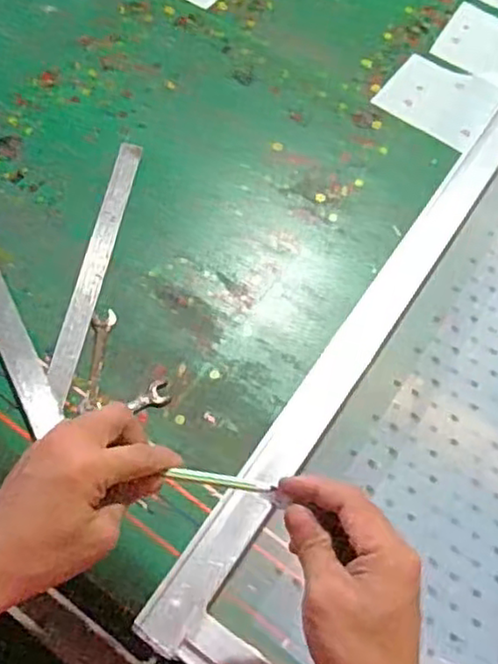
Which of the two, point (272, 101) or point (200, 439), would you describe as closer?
point (200, 439)

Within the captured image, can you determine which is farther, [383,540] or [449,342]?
[449,342]

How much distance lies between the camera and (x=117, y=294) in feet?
2.198

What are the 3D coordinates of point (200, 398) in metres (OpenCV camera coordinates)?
(-0.048, 0.064, 0.643)

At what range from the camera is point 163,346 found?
0.655 m

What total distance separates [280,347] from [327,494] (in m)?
0.277

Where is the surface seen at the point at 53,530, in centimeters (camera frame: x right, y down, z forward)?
(-10.8, 11.0, 36.2)

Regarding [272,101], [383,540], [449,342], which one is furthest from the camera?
[272,101]

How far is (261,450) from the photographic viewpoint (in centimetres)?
61.1

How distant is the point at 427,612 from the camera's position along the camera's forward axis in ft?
1.942

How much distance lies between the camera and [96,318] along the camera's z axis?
65.8 centimetres

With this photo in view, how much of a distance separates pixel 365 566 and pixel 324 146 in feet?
1.713

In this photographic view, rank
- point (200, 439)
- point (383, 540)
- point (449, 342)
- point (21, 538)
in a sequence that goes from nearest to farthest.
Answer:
point (21, 538), point (383, 540), point (200, 439), point (449, 342)

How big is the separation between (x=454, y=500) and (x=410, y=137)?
412mm

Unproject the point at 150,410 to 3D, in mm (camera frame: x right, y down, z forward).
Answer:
(-94, 74, 625)

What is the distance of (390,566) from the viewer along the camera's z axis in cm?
38.0

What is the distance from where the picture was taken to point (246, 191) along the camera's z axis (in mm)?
740

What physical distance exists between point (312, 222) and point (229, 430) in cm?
25.1

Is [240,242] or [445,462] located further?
[240,242]

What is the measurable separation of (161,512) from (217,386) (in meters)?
0.133

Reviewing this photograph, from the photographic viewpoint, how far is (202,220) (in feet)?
2.361

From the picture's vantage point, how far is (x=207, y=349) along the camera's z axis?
2.178ft

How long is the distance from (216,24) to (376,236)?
34.8 centimetres
